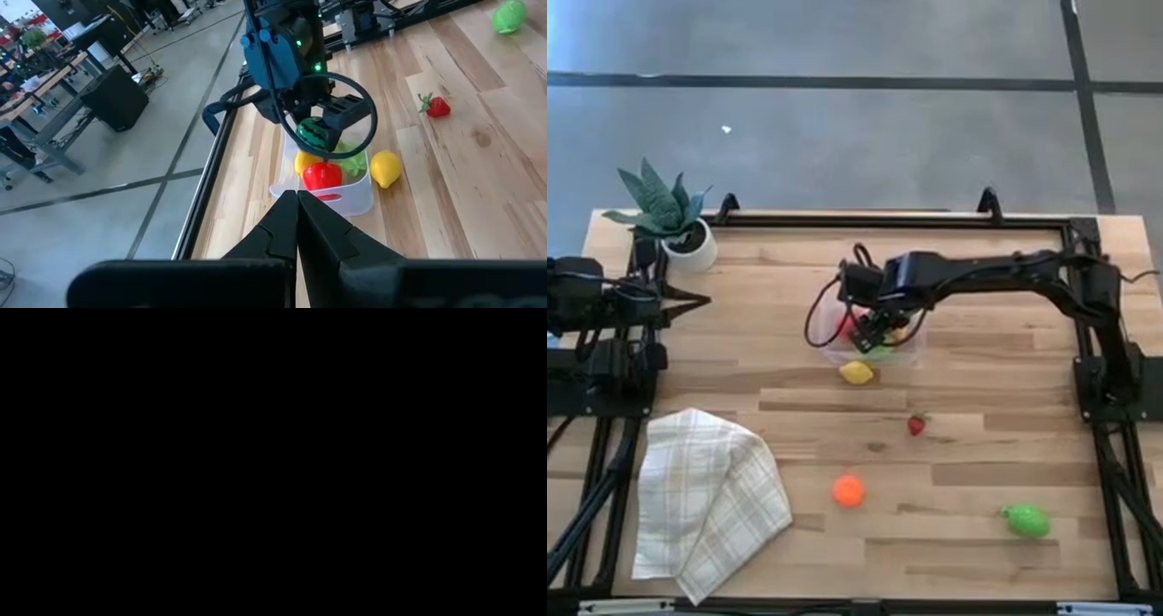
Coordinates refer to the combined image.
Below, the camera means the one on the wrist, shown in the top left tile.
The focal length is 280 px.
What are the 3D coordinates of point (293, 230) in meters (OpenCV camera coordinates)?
(0.005, 0.019, 0.071)

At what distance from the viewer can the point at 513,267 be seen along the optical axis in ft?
0.12

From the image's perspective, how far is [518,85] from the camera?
42.4 centimetres

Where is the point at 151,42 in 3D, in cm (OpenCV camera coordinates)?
(-209.2, -190.6, 463.2)

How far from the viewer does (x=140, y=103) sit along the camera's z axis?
3075 mm

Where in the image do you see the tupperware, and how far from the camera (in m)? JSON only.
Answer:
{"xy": [329, 192], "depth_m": 0.363}

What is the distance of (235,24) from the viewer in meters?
3.87

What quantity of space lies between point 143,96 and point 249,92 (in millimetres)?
2817

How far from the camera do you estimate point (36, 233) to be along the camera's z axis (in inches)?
87.89

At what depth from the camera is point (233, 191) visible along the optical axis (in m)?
0.53

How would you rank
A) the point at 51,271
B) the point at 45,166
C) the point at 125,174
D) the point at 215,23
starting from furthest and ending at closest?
the point at 215,23 → the point at 45,166 → the point at 125,174 → the point at 51,271

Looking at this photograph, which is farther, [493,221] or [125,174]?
[125,174]

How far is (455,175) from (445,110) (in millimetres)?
126

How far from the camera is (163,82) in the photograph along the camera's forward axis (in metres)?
3.47

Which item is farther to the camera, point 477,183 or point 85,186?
point 85,186

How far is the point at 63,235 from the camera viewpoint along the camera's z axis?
2058 mm

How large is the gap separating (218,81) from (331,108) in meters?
2.65

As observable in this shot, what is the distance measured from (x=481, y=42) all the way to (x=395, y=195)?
0.38 metres
